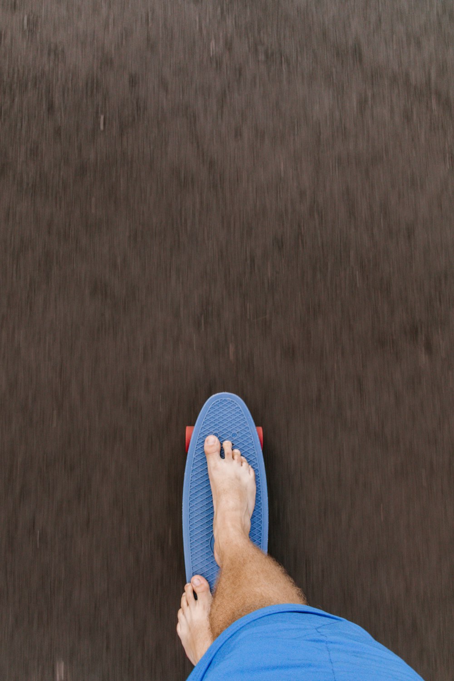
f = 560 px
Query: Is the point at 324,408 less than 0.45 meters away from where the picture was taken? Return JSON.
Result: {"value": false}
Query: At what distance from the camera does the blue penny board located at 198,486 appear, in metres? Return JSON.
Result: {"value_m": 0.982}
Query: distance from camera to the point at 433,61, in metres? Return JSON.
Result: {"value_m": 1.067}
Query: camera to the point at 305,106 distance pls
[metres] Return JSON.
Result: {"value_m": 1.043}
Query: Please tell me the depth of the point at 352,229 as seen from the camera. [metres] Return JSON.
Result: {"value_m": 1.026}
